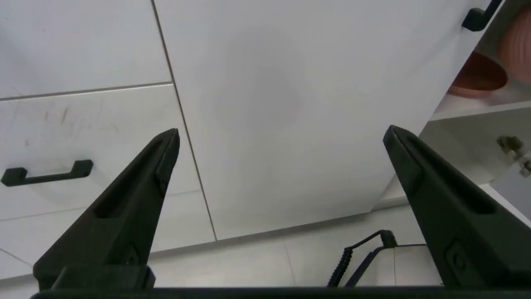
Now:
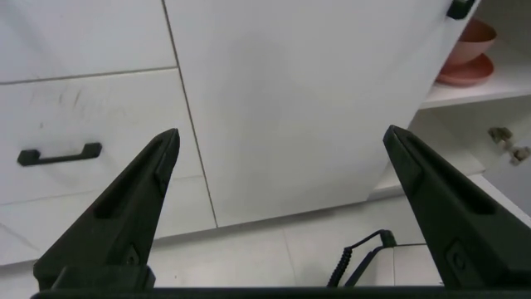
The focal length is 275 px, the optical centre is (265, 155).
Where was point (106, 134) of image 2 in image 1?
[98, 150]
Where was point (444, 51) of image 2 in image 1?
[458, 62]
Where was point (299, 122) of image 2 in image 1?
[302, 136]
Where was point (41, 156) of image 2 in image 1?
[28, 175]
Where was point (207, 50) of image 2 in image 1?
[205, 64]
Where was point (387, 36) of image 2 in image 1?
[398, 48]
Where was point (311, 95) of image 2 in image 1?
[316, 109]
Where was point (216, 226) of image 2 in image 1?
[215, 239]
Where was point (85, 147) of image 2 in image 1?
[75, 164]
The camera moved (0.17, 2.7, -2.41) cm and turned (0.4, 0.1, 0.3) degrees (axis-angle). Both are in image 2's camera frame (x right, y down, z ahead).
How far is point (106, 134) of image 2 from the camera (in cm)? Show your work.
Match in image 1: (98, 150)
Lens distortion: small
With the camera's turn undone = (98, 150) rotated by (-0.4, -0.1, -0.3) degrees = (97, 153)
Shift in y = 153 - 134 = 19 px
Pixels from centre = 153 - 155 = -2 px
Depth = (focal length * move down - pixels from centre * move ahead) / shift = (275 * 2.7 - (-2) * (-2.41)) / 19 = (742.5 - 4.82) / 19 = 737.68 / 19 = 38.8 cm
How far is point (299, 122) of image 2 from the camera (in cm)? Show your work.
Match in image 1: (302, 136)
Lens distortion: small
With the camera's turn undone = (302, 136) rotated by (-0.4, -0.1, -0.3) degrees = (301, 138)
Shift in y = 138 - 122 = 16 px
Pixels from centre = 138 - 155 = -17 px
Depth = (focal length * move down - pixels from centre * move ahead) / shift = (275 * 2.7 - (-17) * (-2.41)) / 16 = (742.5 - 40.97) / 16 = 701.53 / 16 = 43.8 cm
